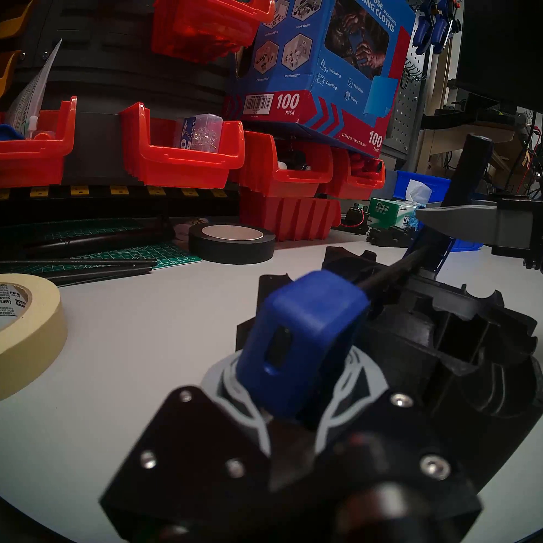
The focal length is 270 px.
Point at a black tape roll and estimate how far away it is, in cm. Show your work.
Location: (215, 242)
Endpoints: (188, 240), (274, 246)
Apparent size = √((274 - 188)² + (246 - 240)²) = 86 px
Physical size ≈ 10.3 cm
Distance from the camera = focal length × physical size / apparent size = 270 × 10.3 / 86 = 32.3 cm
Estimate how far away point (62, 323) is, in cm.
13.9
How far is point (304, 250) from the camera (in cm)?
40.1
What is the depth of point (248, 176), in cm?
35.0
